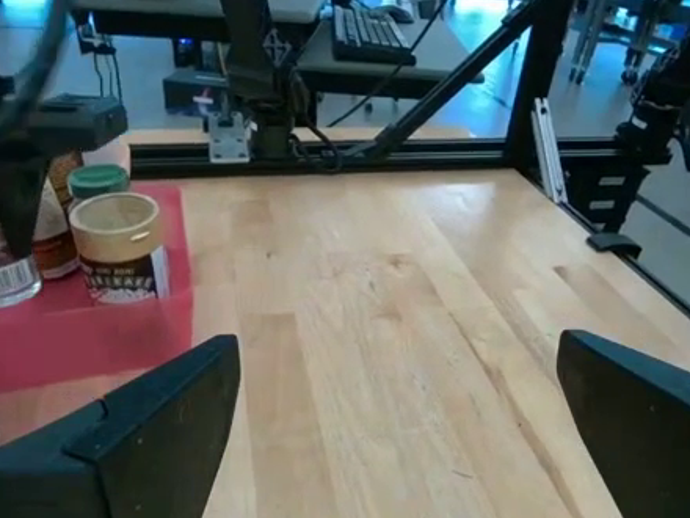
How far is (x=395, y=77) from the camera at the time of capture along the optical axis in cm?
93.0

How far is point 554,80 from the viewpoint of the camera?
4051 mm

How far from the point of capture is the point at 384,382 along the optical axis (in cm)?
39.0

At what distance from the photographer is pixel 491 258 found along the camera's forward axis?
0.547 meters

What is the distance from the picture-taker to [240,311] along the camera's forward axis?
0.447 metres

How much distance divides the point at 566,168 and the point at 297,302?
1.724 feet

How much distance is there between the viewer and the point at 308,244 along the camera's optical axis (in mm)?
546

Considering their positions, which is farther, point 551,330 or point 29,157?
point 551,330

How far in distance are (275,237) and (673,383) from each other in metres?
0.493

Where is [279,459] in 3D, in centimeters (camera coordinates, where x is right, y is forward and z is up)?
(-4.2, 32.9, -13.0)

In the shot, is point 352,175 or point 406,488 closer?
point 406,488

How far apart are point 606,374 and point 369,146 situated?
2.105ft

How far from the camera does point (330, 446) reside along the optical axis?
1.115 feet

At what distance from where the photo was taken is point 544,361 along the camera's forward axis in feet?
1.376

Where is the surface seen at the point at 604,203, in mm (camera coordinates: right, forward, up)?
(421, 816, 90)

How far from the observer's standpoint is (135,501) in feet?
0.217

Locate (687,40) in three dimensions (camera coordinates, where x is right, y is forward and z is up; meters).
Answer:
(0.483, 0.705, 0.309)

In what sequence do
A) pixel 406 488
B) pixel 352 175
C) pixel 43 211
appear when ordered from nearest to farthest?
pixel 406 488, pixel 43 211, pixel 352 175

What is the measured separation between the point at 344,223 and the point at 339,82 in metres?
0.450

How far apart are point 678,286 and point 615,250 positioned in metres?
1.733

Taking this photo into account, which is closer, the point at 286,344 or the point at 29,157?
the point at 29,157

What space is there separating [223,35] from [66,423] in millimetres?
981

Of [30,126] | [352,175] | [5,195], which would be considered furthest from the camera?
[352,175]
